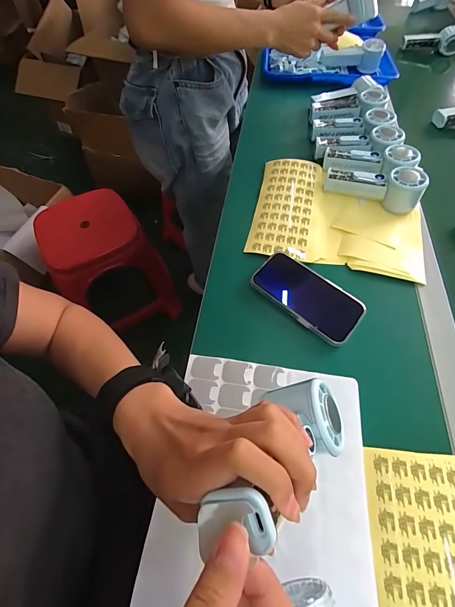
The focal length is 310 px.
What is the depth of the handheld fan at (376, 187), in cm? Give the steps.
Edges: (323, 187), (427, 187)
Actual span parallel to the image plane ≈ 17.4 cm
Span in pixels = 427 - 323 = 104 px
Distance = focal length × actual span / span in pixels = 310 × 17.4 / 104 = 51.9 cm
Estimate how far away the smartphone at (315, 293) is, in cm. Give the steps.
Edges: (260, 266), (354, 329)
Actual span parallel to the image plane ≈ 15.5 cm
Span in pixels = √((354 - 260)² + (329 - 266)²) = 113 px
Distance = focal length × actual span / span in pixels = 310 × 15.5 / 113 = 42.5 cm
